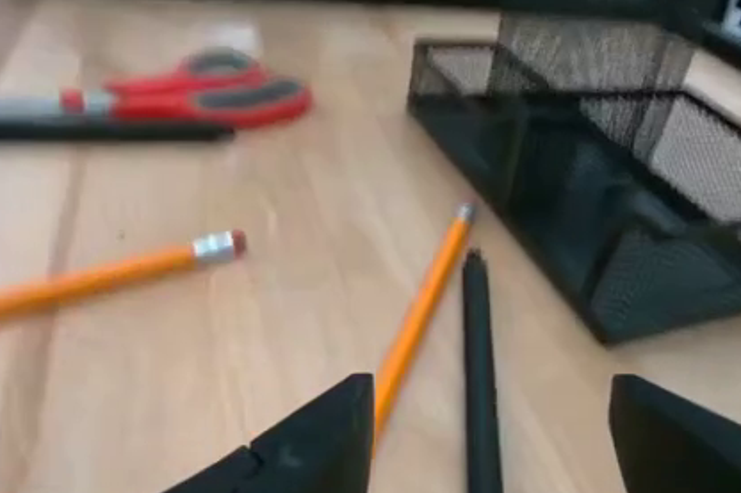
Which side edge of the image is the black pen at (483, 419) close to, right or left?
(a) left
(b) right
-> b
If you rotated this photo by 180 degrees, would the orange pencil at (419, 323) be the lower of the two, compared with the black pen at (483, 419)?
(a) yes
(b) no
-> a
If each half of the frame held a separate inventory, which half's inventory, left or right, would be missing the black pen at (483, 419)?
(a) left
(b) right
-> a
